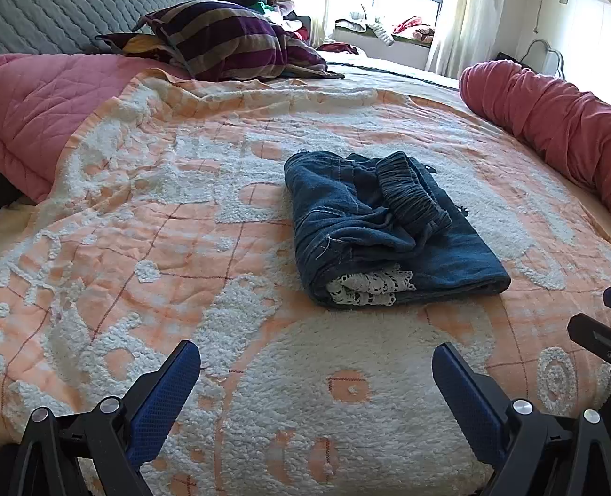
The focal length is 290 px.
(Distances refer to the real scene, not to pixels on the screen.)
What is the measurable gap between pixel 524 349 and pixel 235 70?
0.745m

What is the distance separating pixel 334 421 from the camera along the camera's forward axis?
14.2 centimetres

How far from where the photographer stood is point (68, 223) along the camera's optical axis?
23.6cm

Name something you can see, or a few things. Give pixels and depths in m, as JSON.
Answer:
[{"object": "peach-and-white fleecy blanket", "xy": [140, 256], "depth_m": 0.217}]

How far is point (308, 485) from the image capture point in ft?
0.393

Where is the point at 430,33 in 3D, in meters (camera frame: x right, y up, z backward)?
(1.255, 2.260, -2.167)

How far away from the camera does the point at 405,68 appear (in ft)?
4.455

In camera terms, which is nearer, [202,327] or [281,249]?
[202,327]

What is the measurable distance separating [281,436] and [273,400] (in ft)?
0.071

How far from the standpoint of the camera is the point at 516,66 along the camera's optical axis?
0.638 metres

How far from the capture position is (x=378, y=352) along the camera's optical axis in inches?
7.04

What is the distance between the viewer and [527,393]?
0.499ft

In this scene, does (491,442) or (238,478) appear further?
(238,478)

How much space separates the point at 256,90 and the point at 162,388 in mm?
574

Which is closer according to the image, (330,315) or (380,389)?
(380,389)

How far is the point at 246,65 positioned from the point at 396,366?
2.339ft

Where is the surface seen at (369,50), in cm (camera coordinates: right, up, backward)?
(60.5, 194.8, -229.9)

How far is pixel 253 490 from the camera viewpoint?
115 mm
